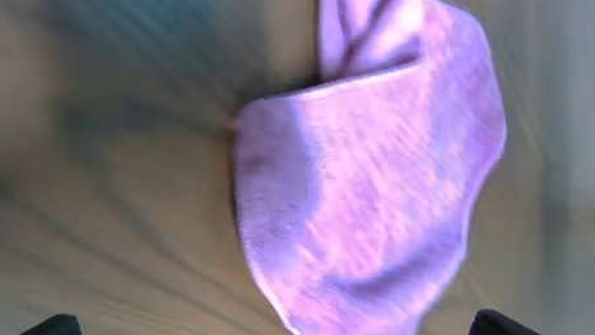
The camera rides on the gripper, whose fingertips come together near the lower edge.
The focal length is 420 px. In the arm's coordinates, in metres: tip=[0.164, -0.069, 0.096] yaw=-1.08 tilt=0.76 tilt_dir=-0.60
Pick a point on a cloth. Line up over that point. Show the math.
Cloth: pixel (367, 197)
Spot straight below the gripper: (100, 236)
Error right in the picture ≈ 0.171 m
Error up in the picture ≈ 0.002 m
Picture right, in the arm's axes = (cos(yaw), sin(yaw)) = (cos(-1.08), sin(-1.08)) = (0.471, -0.882)
Picture up, in the arm's axes = (-sin(yaw), cos(yaw)) = (0.882, 0.471)
Move = error right × picture right + error up × picture up = 0.171 × (0.471, -0.882) + 0.002 × (0.882, 0.471) = (0.082, -0.150) m
New position = tip + move = (0.164, -0.069) + (0.082, -0.150) = (0.246, -0.219) m
Distance to move = √(0.082² + (-0.150)²) = 0.171 m
Lined up already (within 0.02 m)? 0.171 ≥ 0.02, so no
